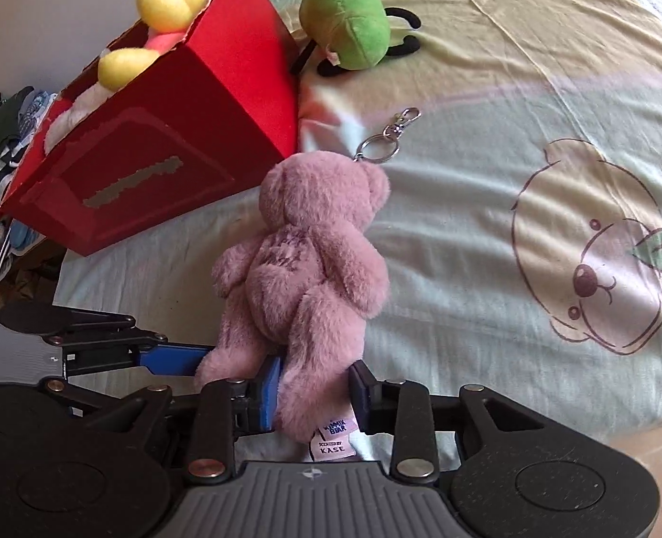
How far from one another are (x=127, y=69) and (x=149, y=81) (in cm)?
1.8

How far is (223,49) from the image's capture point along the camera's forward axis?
18.4 cm

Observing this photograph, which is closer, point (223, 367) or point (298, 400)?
point (298, 400)

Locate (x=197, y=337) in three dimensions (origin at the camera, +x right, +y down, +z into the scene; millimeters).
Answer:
(-92, 47, 230)

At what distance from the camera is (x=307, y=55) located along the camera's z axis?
281 mm

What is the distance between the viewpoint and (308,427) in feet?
0.459

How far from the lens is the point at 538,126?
0.618 ft

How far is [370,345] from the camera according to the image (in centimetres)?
18.3

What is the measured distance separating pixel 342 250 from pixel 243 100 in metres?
0.119

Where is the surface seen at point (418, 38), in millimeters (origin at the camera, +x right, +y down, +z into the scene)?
(80, -204, 261)

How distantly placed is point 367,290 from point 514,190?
107mm

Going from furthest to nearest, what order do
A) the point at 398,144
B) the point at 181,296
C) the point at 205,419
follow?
the point at 181,296 → the point at 398,144 → the point at 205,419

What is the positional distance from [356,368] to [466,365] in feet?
0.200

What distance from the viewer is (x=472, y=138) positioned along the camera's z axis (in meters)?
0.205

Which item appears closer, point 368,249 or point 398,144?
point 368,249

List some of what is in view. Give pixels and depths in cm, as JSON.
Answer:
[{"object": "red box", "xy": [178, 158], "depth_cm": 22.6}, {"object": "green plush toy", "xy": [345, 25], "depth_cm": 22.1}, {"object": "pink teddy bear", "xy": [308, 263], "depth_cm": 16.5}, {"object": "bed sheet", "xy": [503, 234], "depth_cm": 17.4}]

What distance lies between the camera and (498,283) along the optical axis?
0.166 m

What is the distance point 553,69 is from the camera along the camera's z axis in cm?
19.9
